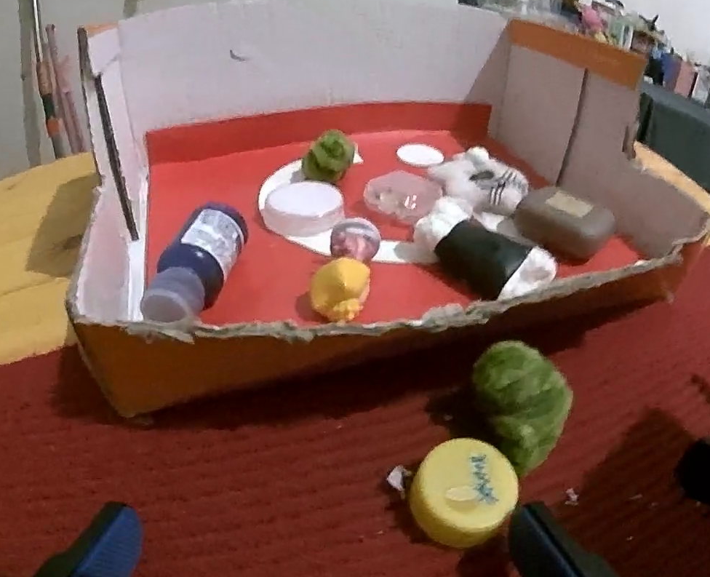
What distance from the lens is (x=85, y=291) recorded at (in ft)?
0.377

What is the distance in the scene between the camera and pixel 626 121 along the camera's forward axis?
0.760 feet

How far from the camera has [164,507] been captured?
115mm

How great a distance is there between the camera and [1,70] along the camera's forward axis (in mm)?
881

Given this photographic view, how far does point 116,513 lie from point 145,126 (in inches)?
10.06

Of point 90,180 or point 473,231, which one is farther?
point 90,180

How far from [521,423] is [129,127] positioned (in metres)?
0.277

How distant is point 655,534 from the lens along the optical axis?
0.114 metres

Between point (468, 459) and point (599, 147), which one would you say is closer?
point (468, 459)

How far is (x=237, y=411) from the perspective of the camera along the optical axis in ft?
0.474

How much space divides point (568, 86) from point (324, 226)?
20.8 centimetres

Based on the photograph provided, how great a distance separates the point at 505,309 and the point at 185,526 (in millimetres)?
115

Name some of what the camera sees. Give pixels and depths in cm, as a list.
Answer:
- plush (524, 403): 12.7 cm
- duck (338, 287): 15.8 cm
- red cloth (249, 492): 12.2 cm
- box (149, 374): 12.0 cm
- cap (463, 502): 11.1 cm
- lid (305, 208): 22.0 cm

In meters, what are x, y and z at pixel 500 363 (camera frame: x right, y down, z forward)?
(0.045, 0.022, 0.133)

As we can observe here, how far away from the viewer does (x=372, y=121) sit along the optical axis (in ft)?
1.062

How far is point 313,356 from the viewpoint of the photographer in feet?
0.418

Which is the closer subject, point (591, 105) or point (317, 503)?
point (317, 503)

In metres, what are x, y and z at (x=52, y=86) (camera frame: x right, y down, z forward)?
(-0.795, -0.607, 0.938)
